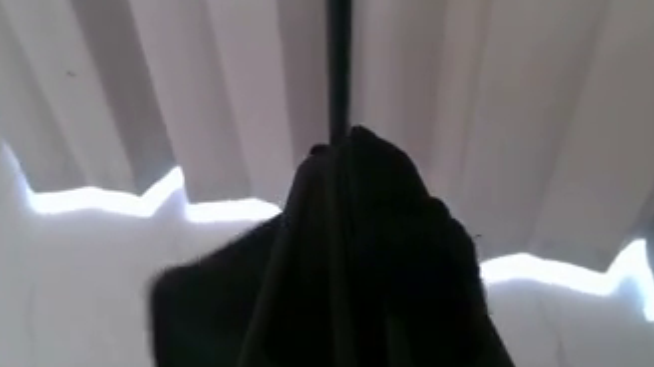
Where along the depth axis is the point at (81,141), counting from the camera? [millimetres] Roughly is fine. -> Around 1336 mm.
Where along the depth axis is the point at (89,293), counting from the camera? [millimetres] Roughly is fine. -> Around 1314 mm.
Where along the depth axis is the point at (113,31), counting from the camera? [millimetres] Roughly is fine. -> Around 1114 mm.
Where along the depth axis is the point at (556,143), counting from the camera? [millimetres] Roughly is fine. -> Around 1130 mm.
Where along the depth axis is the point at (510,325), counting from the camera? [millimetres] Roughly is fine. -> Around 1305 mm.
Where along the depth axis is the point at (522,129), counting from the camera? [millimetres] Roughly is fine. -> Around 1120 mm.
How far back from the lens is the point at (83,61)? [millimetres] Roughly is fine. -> Around 1155 mm.
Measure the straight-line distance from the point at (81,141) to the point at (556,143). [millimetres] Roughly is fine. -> Around 920 mm.
